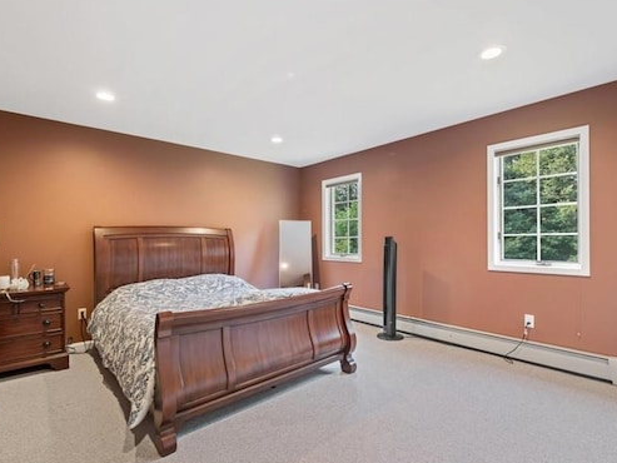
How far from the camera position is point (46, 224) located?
3489mm

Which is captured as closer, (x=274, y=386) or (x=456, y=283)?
(x=274, y=386)

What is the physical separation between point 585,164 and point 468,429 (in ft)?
7.89

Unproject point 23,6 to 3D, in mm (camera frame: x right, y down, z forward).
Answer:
(-1546, -1215, 1865)

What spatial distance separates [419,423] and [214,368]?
1377mm

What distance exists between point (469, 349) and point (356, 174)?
2.71 meters

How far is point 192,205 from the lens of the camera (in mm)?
4554

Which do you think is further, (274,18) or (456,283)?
(456,283)

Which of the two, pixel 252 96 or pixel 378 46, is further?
pixel 252 96

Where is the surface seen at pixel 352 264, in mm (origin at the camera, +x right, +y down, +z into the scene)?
(651, 498, 5073)

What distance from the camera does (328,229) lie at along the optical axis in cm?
552

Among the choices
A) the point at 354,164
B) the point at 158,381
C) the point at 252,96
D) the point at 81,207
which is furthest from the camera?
the point at 354,164

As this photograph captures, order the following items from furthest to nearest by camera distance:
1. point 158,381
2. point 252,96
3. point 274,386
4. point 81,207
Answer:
point 81,207, point 252,96, point 274,386, point 158,381

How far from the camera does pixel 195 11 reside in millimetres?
1926

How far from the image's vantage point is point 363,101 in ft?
10.5

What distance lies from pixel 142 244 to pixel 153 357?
2249 millimetres

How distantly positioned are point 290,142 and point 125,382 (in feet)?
10.6

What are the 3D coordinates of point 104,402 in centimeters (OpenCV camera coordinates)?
(-151, 127, 249)

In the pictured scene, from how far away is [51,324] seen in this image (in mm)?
3069

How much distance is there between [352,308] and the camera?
16.3 ft

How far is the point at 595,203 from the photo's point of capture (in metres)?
2.87

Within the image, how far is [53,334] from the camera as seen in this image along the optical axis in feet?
10.1

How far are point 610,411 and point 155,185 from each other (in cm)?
476
